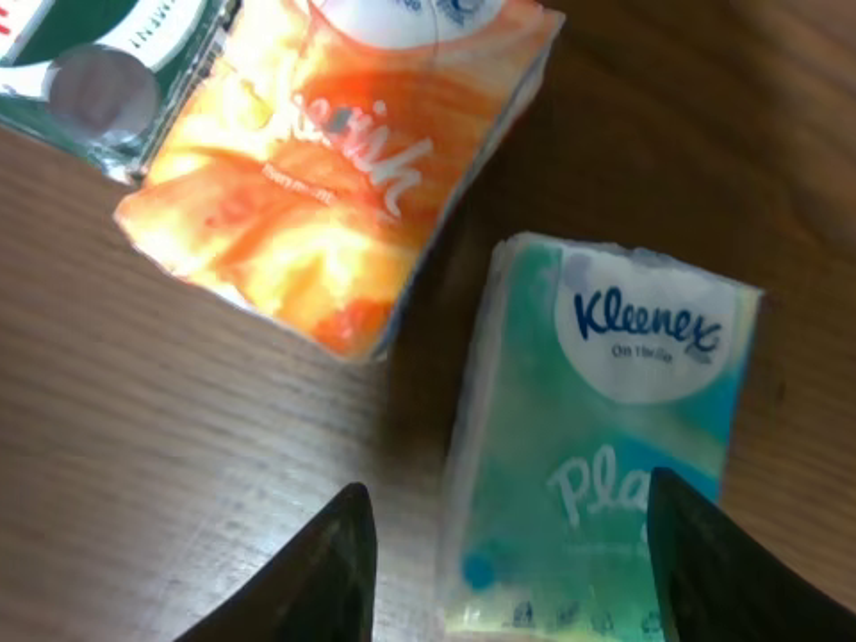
In this image, how far are the gripper's fingertips from the green packet near x=75, y=70? A rough figure will do.
I'd put it at 4 inches.
